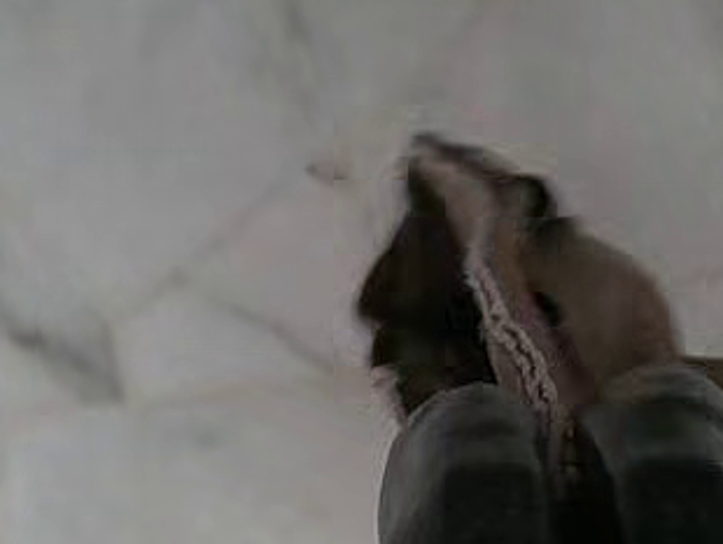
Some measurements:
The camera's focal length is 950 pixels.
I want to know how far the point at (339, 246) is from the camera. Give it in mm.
about 708 mm
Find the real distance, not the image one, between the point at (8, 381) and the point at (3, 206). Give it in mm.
about 142 mm
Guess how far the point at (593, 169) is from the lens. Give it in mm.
about 679 mm
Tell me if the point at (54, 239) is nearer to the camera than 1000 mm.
yes
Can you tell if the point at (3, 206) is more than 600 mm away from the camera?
yes
